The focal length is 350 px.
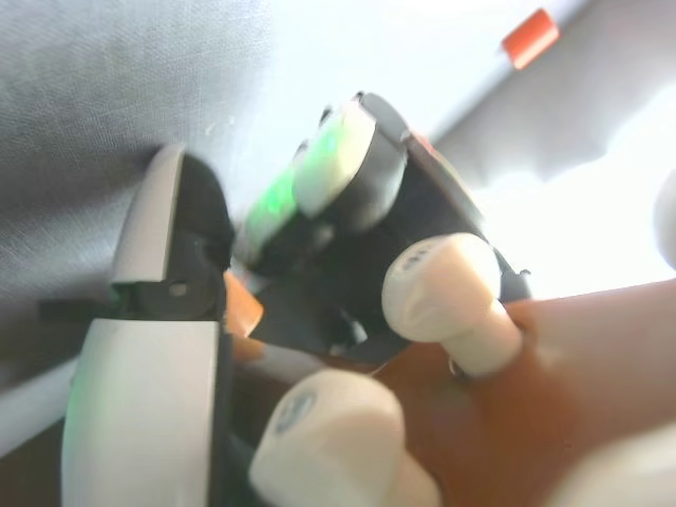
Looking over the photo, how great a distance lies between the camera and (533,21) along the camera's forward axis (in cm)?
21.9
